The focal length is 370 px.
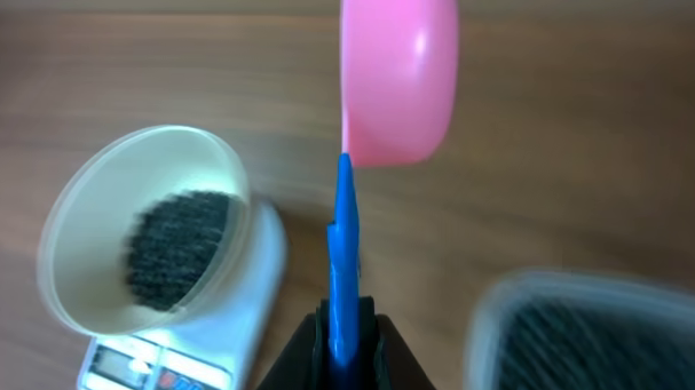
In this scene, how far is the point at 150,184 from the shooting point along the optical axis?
350 mm

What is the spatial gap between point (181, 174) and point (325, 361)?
0.32 meters

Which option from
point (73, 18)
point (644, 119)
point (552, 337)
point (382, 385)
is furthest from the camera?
point (73, 18)

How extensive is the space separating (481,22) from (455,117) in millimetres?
126

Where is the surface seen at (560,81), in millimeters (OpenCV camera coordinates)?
(205, -109, 353)

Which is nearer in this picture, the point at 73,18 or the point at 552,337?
the point at 552,337

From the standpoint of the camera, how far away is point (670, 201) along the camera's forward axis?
0.952 ft

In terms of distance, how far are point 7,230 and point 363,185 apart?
439 mm

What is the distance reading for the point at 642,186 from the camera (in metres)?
0.30

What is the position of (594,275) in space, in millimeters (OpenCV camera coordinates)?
(191, 62, 283)

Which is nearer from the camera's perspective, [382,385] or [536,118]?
[382,385]

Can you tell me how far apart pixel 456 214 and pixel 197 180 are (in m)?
0.24

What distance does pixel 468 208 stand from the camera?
32.6 cm

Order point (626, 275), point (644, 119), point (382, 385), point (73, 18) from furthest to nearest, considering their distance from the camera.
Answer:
point (73, 18) > point (644, 119) > point (626, 275) > point (382, 385)

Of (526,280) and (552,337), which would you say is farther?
(526,280)

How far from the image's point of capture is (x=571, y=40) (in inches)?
14.49

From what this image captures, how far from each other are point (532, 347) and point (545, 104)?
230 mm

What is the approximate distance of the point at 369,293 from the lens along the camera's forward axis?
1.043 feet

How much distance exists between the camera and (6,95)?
562mm

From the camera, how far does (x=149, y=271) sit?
315 millimetres

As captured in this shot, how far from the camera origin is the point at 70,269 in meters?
0.29

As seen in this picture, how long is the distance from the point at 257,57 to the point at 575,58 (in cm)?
35.4

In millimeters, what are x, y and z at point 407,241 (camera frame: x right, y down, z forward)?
(53, 41, 328)
